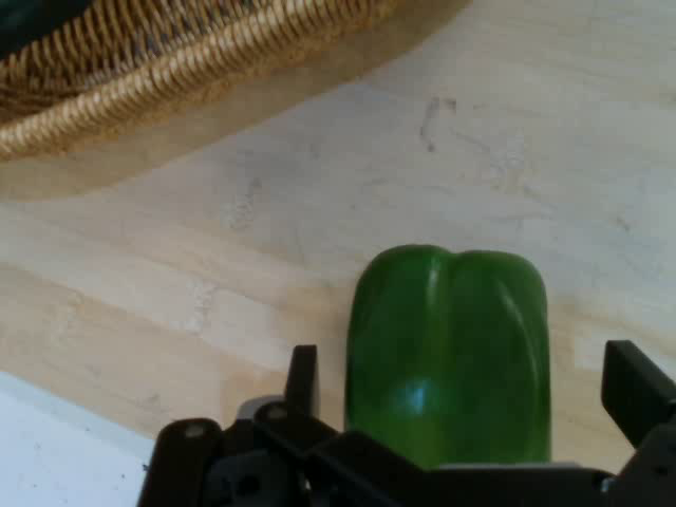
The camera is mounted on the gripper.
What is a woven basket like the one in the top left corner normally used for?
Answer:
It is normally used for holding or carrying things.
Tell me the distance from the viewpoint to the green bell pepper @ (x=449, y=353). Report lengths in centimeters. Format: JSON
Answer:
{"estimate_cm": 17.9}
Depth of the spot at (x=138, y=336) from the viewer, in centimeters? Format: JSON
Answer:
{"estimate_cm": 26.4}
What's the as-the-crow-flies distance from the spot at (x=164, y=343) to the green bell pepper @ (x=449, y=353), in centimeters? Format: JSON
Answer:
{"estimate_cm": 13.2}
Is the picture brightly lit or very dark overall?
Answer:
Brightly lit
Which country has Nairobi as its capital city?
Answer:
Nairobi is the capital of Kenya.
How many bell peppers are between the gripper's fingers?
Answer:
Just one
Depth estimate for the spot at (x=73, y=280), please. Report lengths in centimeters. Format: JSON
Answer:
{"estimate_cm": 27.3}
